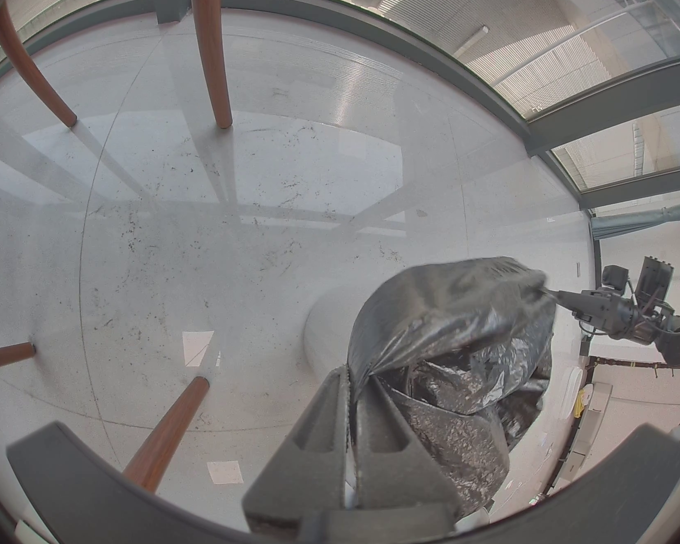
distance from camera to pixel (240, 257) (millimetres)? Close to 319 millimetres.
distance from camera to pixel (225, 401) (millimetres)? Close to 289 millimetres.
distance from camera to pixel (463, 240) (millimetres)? Close to 538 millimetres.
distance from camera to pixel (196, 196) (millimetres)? Close to 295 millimetres.
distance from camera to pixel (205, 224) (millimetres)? Close to 300 millimetres.
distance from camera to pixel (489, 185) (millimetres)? Close to 619 millimetres.
